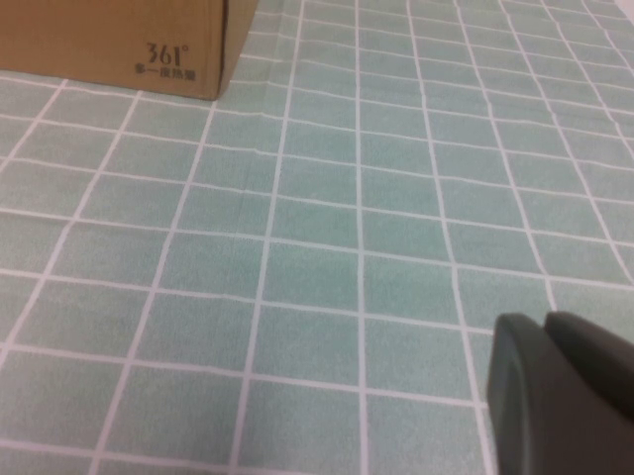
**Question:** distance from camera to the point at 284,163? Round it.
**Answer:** 35 centimeters

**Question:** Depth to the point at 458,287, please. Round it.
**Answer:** 30 centimeters

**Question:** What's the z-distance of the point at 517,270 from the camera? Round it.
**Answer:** 31 centimeters

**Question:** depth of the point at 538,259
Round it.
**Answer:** 32 centimeters

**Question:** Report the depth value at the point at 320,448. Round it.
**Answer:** 23 centimeters

